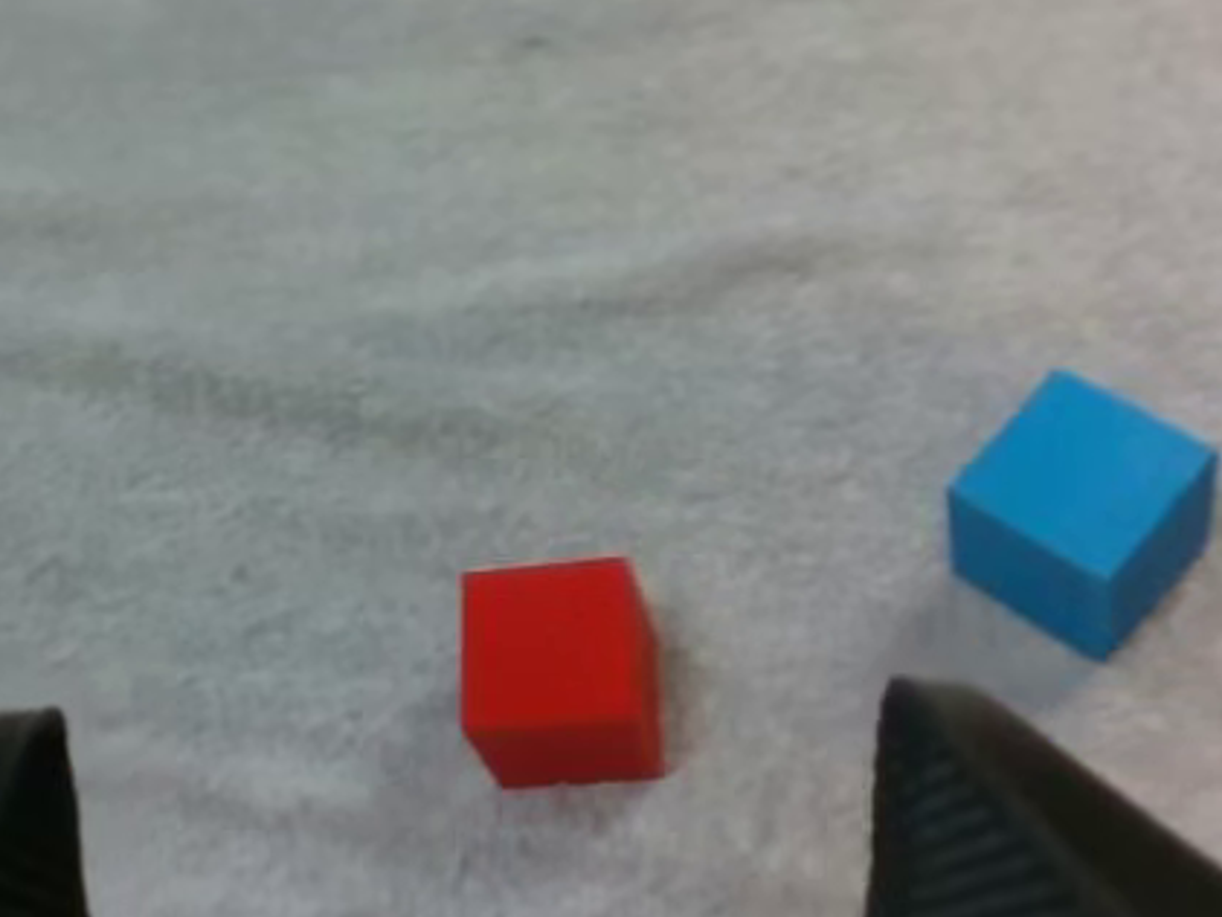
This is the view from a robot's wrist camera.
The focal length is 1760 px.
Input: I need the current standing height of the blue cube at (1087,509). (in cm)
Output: about 3.9 centimetres
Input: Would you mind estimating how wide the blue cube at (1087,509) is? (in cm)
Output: about 5.3 centimetres
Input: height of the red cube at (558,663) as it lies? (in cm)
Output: about 3.8 centimetres
